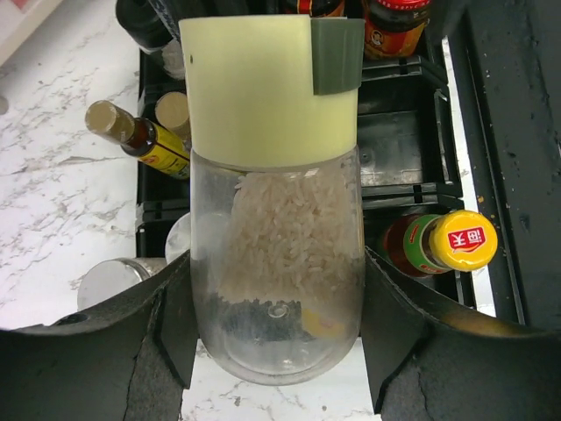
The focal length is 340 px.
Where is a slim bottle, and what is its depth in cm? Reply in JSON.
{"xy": [141, 141], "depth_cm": 30.3}
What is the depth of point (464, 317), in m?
0.074
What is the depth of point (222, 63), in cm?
7.5
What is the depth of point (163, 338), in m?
0.093
